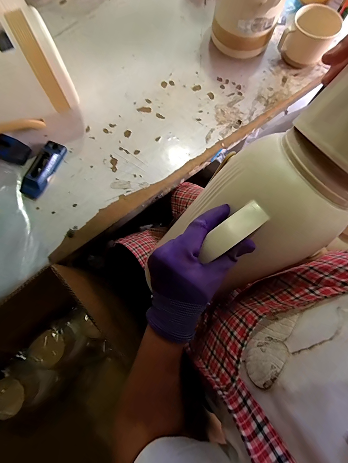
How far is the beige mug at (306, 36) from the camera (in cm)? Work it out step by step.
Opposite edges: (328, 6), (288, 65)
Actual span across the line of sight ≈ 17.8 cm
Span in the image = √((328 - 288)² + (65 - 6)²) = 71 px
Focal length ≈ 220 px
Distance from the camera = focal length × actual span / span in the image = 220 × 17.8 / 71 = 55.2 cm
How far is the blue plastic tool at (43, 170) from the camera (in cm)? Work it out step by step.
Opposite edges: (58, 143), (25, 197)
Actual span across the line of sight ≈ 13.5 cm
Span in the image = √((58 - 25)² + (197 - 143)²) = 63 px
Distance from the camera = focal length × actual span / span in the image = 220 × 13.5 / 63 = 47.1 cm
